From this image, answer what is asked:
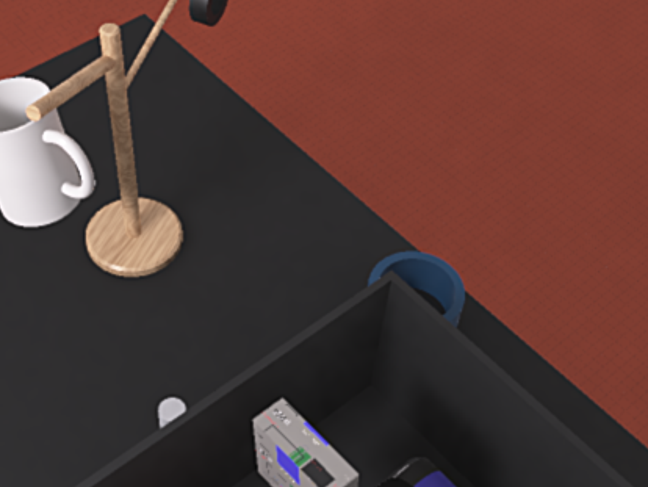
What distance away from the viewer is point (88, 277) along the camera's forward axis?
1.058m

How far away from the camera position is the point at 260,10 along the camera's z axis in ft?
9.113

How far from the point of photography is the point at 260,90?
8.473 ft

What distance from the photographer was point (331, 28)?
2.746 m

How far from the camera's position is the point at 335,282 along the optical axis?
107.6cm

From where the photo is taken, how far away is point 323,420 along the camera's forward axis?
0.970 m

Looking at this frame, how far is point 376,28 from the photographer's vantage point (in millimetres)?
2757

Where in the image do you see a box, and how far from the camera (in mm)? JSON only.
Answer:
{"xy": [306, 472], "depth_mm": 741}
